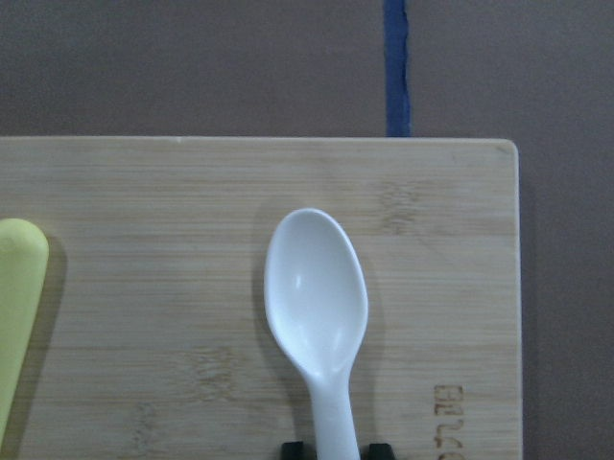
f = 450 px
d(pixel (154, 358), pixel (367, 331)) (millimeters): 75
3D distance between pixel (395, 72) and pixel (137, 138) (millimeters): 102
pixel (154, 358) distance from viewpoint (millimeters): 155
